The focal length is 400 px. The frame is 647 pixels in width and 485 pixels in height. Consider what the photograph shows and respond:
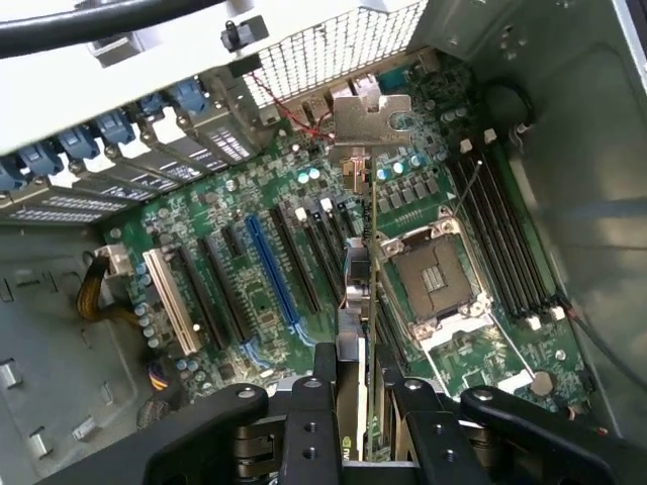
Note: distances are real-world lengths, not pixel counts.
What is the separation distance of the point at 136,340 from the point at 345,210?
196 millimetres

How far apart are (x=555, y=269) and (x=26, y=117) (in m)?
0.346

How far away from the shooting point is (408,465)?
0.080 metres

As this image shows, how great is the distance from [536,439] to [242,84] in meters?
0.213

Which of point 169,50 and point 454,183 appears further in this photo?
point 454,183

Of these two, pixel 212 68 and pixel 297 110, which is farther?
pixel 297 110

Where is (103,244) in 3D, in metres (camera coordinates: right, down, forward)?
(-0.178, -0.003, 0.322)

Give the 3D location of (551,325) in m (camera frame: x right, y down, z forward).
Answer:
(0.185, 0.064, 0.319)

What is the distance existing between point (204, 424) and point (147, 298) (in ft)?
0.831

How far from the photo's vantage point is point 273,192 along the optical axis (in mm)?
315

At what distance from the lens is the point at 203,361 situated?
0.318 meters

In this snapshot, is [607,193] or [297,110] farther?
[297,110]

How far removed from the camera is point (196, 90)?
190 mm

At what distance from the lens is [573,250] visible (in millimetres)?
281

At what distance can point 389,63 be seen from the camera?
28.5cm

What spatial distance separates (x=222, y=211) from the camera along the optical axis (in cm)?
31.6

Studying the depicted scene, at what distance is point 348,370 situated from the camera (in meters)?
0.137
